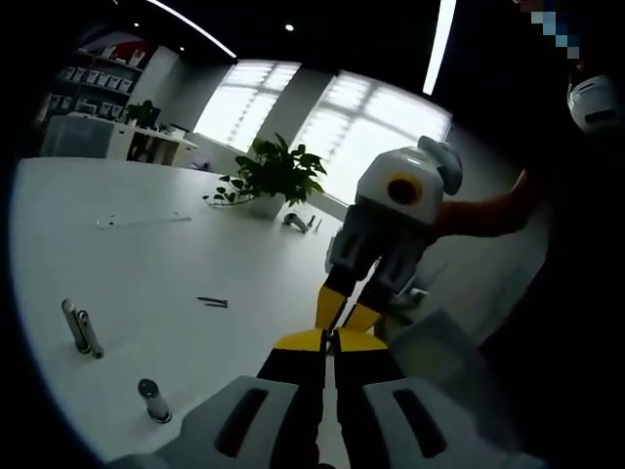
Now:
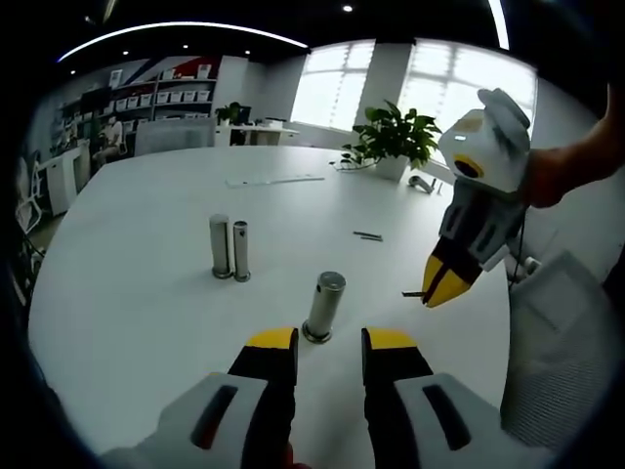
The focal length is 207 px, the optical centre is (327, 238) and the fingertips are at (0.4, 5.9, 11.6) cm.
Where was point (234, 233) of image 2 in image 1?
[79, 322]
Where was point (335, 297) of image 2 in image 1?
[156, 399]
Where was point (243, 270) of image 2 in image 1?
[97, 347]
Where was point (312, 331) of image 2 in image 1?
[155, 414]
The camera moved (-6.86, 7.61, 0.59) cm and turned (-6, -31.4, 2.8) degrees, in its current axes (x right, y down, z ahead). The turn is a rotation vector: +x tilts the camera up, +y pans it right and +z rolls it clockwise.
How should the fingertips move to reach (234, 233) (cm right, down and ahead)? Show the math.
In image 1: (79, 322)
Lens distortion: too large to triangulate
Depth by eye ≈ 17.1 cm
Right of the camera ≈ -8.2 cm
Down from the camera ≈ -0.5 cm
Offset = (right, down, depth) - fingertips = (-8.2, -0.5, 17.1) - (0.4, 5.9, 11.6) = (-8.6, -6.4, 5.5) cm
Between the fingers? no
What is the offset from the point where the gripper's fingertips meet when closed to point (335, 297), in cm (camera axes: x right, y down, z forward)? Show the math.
In image 1: (156, 399)
Lens distortion: too large to triangulate
Depth by eye ≈ 13.6 cm
Right of the camera = (x - centre x) · depth / focal length = (335 - 327) · 13.6 / 207 = 0.5 cm
Down from the camera = (y - centre y) · depth / focal length = (297 - 238) · 13.6 / 207 = 3.9 cm
Offset = (right, down, depth) - fingertips = (0.5, 3.9, 13.6) - (0.4, 5.9, 11.6) = (0.1, -2.0, 2.0) cm
Between the fingers? no
